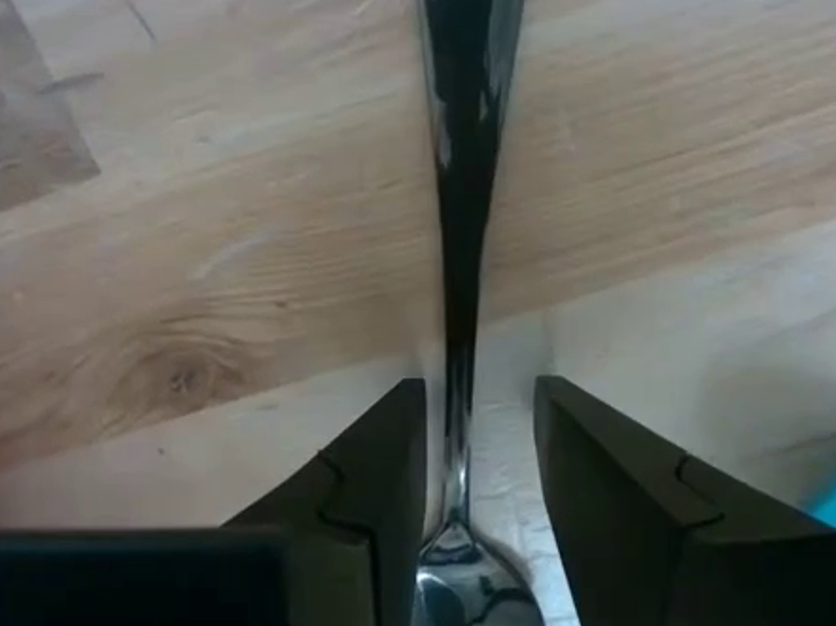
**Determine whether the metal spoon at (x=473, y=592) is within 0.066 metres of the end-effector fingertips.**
yes

